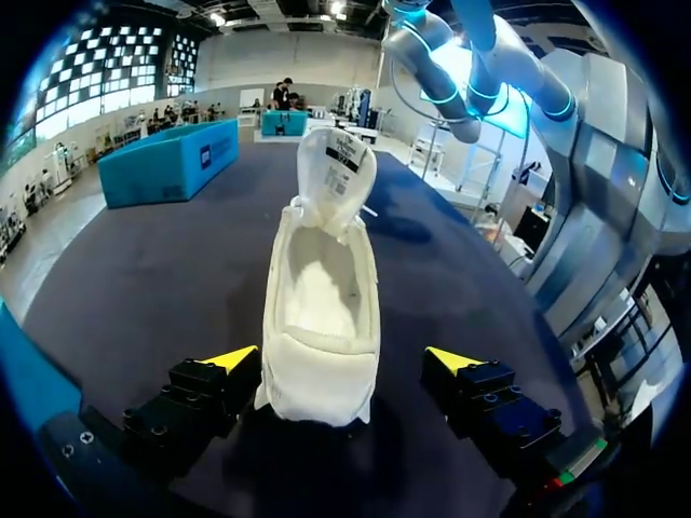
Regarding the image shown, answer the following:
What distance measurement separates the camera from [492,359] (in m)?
0.208

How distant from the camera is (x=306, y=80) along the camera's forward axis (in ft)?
15.926

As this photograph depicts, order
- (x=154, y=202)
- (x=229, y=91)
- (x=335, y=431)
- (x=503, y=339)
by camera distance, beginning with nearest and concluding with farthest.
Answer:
(x=335, y=431), (x=503, y=339), (x=154, y=202), (x=229, y=91)

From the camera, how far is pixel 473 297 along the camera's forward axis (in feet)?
0.942

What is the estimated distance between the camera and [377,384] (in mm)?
181

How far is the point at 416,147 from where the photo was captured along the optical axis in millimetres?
3660

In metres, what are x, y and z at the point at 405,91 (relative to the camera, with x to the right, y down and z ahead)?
(1.428, -3.994, 4.001)

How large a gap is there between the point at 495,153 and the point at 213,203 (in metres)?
3.459

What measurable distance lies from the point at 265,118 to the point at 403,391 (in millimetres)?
1623

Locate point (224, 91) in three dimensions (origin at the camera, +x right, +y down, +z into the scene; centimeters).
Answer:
(-365.0, -530.6, 474.6)

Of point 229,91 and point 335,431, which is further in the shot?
point 229,91

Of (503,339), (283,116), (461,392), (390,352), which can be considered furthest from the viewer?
(283,116)

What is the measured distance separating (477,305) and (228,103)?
788.0 centimetres

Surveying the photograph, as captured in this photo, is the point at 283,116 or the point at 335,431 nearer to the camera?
the point at 335,431

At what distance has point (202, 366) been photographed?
67 millimetres

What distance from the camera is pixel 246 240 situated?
0.313m

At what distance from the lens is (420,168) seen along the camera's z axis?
132.78 inches

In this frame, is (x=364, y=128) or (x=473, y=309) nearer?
(x=473, y=309)

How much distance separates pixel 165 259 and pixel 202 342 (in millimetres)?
161

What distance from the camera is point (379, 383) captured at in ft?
0.599

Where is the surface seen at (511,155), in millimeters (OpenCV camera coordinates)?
(2392, -1549, 2324)

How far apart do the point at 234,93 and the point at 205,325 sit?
771.0cm

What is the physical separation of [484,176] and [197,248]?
3554 millimetres
